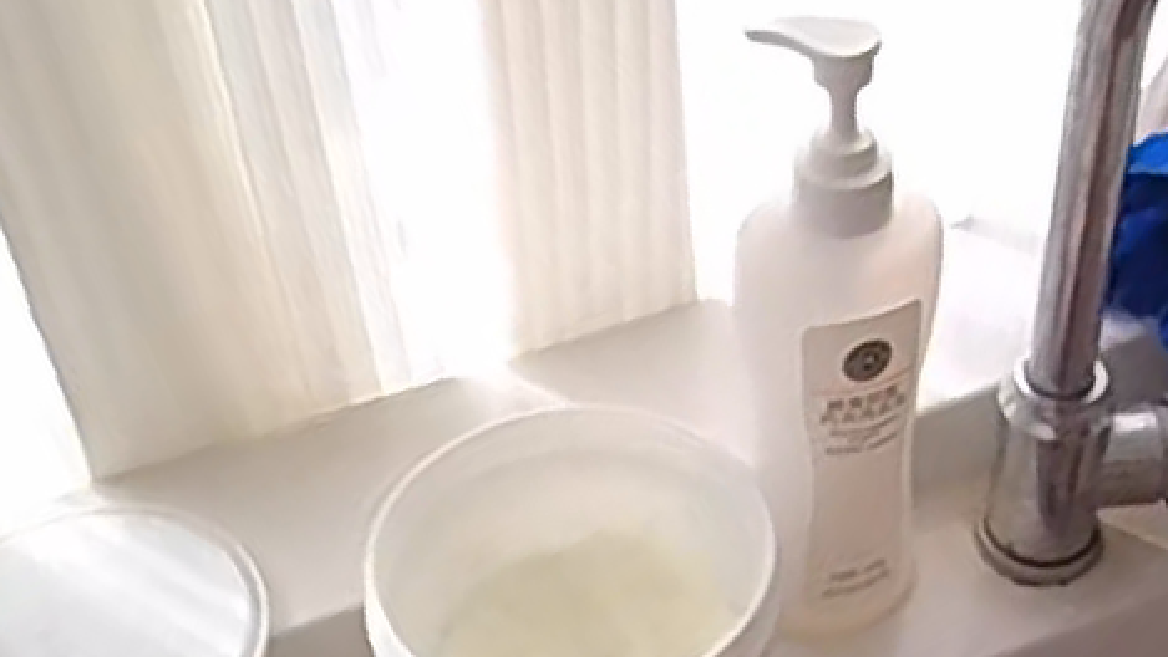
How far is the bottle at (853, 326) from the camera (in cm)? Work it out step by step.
Edge pixels: (857, 20), (809, 639)
Actual size ≈ 20.3 cm
Size in pixels = √((857 − 809)² + (639 − 20)²) = 621 px
Focal length ≈ 1630 px
Depth = focal length × actual size ÷ size in pixels = 1630 × 20.3 ÷ 621 = 53.3 cm
